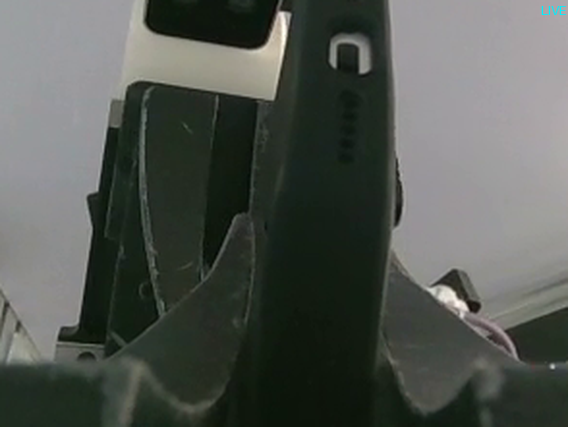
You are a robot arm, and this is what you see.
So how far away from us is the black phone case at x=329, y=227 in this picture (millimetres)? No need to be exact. Approximately 82 mm.
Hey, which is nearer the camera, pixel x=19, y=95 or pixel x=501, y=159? Should be pixel x=19, y=95.
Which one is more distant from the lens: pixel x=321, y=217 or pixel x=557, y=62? Pixel x=557, y=62 is more distant.
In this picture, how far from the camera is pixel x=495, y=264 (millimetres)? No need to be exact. Close to 989 mm.
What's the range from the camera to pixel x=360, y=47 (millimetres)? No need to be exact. That's 99 mm.
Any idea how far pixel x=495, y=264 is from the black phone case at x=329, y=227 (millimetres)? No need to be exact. approx 950 mm
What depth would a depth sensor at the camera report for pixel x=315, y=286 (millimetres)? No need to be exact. Depth: 81 mm.
